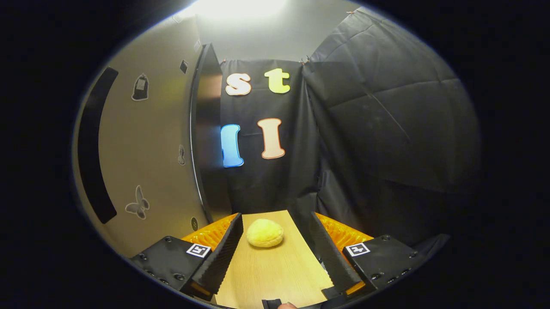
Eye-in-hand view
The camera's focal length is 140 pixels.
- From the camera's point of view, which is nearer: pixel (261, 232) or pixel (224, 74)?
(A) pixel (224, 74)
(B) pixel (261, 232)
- B
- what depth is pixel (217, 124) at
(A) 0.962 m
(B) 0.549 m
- B
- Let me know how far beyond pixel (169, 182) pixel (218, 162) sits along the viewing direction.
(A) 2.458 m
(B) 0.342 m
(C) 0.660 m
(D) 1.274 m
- B
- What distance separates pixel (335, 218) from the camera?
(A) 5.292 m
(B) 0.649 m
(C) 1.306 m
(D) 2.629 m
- B
